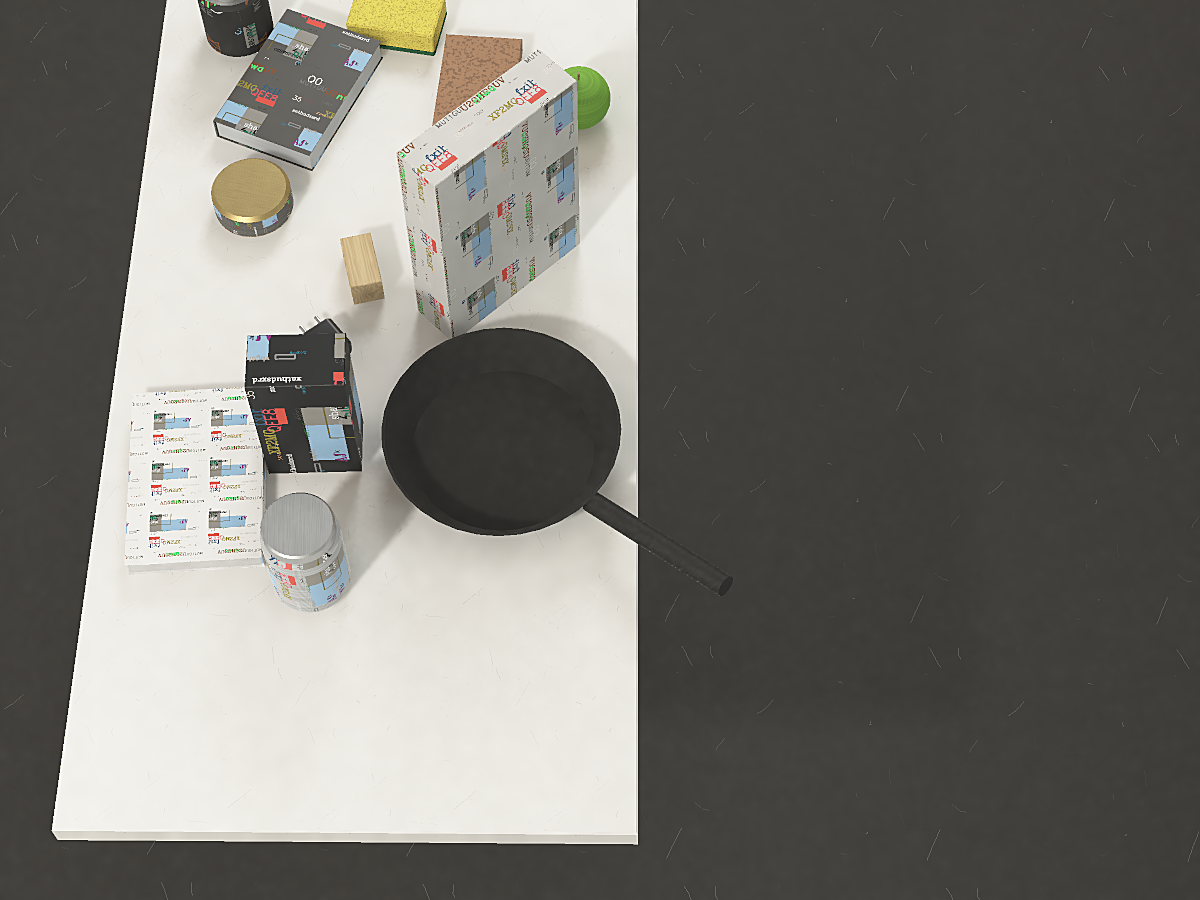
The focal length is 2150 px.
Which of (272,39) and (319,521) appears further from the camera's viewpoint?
(272,39)

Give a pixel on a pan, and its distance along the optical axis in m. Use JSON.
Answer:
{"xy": [515, 441], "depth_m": 2.187}

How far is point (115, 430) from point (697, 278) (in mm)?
1059

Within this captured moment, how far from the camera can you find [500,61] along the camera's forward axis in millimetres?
2407

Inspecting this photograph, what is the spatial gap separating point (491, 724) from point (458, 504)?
0.237 metres

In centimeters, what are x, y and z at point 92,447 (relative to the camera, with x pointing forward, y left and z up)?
(288.8, 68.2, 0.3)

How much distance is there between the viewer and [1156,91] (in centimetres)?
318.0

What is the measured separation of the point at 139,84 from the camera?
10.464 ft

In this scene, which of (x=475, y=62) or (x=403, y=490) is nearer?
(x=403, y=490)

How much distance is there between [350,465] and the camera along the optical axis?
7.096 ft

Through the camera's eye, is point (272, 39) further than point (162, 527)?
Yes

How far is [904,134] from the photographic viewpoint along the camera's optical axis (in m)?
3.142

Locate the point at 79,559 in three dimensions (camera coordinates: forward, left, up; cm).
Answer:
(280.6, 68.0, -14.3)

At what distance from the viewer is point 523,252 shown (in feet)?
7.311

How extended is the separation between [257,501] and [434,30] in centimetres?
61.2

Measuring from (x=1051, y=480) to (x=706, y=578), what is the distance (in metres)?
0.966

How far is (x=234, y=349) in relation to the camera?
224.6cm

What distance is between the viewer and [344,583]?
208.8 centimetres
